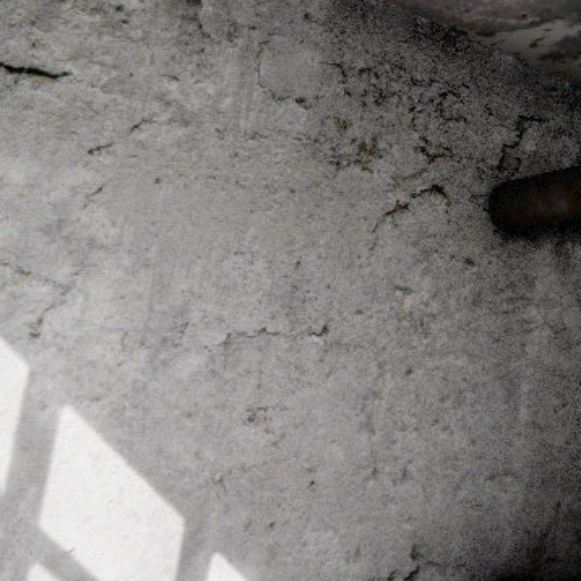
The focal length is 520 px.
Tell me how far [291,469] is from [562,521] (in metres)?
3.60

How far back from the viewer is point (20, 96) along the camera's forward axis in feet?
13.2

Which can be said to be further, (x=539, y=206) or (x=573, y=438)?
(x=573, y=438)

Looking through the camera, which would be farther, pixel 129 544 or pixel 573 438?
pixel 573 438

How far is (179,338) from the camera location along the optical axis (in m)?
4.49

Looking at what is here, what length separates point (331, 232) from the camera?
4.96 metres

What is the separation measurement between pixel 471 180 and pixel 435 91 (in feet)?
3.39

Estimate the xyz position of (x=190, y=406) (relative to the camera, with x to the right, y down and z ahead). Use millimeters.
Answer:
(-827, 972, 4539)

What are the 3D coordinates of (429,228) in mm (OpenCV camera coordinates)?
(1478, -668, 5352)

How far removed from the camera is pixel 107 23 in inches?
166

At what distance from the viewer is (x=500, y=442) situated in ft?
18.8

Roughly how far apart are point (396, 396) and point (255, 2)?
400 centimetres

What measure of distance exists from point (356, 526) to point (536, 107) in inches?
198

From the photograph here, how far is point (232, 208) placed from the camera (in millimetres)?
4622

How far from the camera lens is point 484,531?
18.6ft

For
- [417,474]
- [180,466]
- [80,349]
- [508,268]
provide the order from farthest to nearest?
[508,268], [417,474], [180,466], [80,349]

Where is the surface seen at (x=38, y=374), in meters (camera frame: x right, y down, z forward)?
(-1.90, 0.62, 4.13)

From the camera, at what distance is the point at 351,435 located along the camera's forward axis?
5081 mm

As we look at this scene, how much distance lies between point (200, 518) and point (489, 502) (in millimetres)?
3168

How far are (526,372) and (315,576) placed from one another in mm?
3141

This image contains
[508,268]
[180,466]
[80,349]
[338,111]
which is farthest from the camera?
[508,268]

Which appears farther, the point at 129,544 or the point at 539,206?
the point at 539,206

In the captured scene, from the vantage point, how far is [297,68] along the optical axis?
4.80 metres
